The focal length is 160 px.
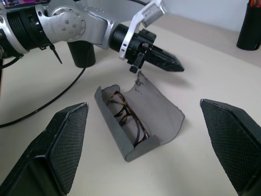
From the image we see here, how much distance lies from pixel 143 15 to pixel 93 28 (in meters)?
0.087

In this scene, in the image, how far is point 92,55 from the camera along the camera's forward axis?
43.2 centimetres

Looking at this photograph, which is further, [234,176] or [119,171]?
[119,171]

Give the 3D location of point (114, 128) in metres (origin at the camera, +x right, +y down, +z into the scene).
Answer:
(-0.022, 0.045, 0.243)

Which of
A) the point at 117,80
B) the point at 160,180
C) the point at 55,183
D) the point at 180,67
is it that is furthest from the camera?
the point at 117,80

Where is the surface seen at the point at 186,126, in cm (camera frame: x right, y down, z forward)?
(9.3, 4.7, 26.5)

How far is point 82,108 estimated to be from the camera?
0.091 m

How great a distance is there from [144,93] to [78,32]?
167mm

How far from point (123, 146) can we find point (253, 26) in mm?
482

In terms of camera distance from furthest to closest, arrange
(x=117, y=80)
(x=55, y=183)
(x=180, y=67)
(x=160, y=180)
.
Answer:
1. (x=117, y=80)
2. (x=180, y=67)
3. (x=160, y=180)
4. (x=55, y=183)

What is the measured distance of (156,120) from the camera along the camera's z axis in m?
0.281

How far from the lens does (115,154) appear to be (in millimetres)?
237

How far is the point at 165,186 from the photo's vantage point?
0.199m

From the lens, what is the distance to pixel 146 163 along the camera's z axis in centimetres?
22.3

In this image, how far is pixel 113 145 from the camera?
0.249 m

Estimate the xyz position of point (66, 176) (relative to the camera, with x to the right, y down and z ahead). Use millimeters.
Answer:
(-27, 33, 68)

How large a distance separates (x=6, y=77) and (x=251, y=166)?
53.2cm

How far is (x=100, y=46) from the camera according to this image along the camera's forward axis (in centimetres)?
30.1

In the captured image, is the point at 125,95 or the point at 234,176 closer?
the point at 234,176

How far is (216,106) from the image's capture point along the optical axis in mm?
84

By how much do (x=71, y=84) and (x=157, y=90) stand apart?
199 mm

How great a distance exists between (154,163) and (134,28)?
21.5cm

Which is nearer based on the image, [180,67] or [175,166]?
[175,166]
